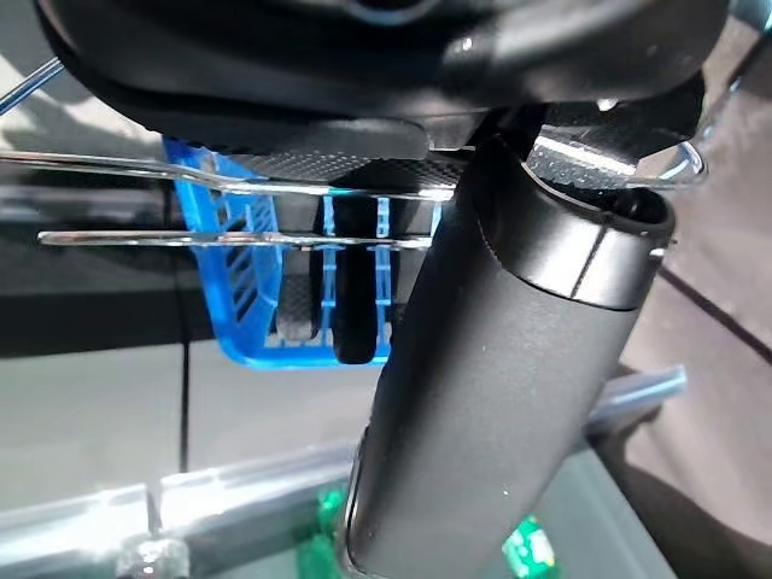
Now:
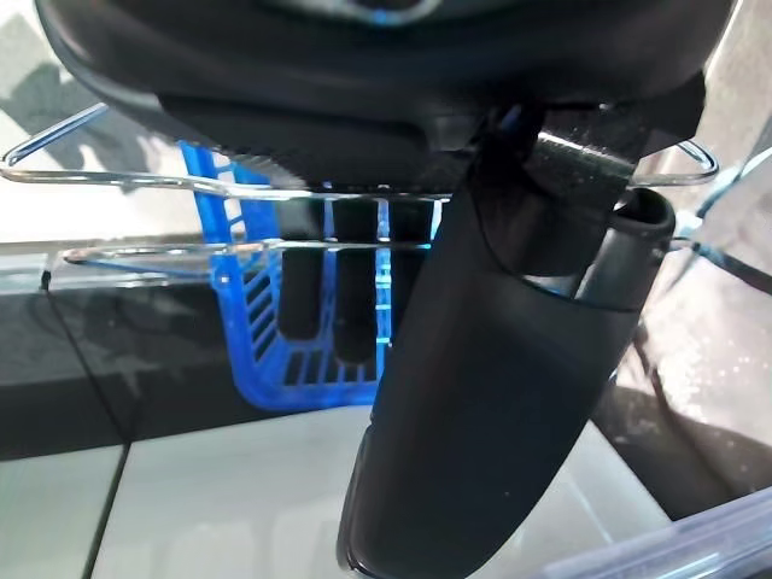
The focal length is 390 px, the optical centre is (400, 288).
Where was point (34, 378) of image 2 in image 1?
[133, 286]
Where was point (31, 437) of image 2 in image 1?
[116, 332]
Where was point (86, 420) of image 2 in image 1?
[162, 321]
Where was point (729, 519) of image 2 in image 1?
[605, 392]
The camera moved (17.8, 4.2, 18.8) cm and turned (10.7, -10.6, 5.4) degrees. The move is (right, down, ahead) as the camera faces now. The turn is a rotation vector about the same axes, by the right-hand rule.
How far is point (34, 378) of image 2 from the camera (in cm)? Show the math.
In image 1: (133, 286)
Lens distortion: small
Corrected for the turn = (133, 286) rotated by (-10.7, 10.6, -5.4) degrees = (228, 376)
Parallax in x = 228 − 34 = 194 px
Pixels from centre = 228 − 400 = -172 px
Depth = (focal length × move right − pixels from centre × move ahead) / parallax = (390 × 17.8 − (-172) × 18.8) / 194 = (6942 − (-3233.6)) / 194 = 10175.6 / 194 = 52.5 cm
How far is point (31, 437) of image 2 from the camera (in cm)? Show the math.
In image 1: (116, 332)
Lens distortion: small
Corrected for the turn = (116, 332) rotated by (-10.7, 10.6, -5.4) degrees = (213, 421)
Parallax in x = 213 − 31 = 182 px
Pixels from centre = 213 − 400 = -187 px
Depth = (focal length × move right − pixels from centre × move ahead) / parallax = (390 × 17.8 − (-187) × 18.8) / 182 = (6942 − (-3515.6)) / 182 = 10457.6 / 182 = 57.5 cm
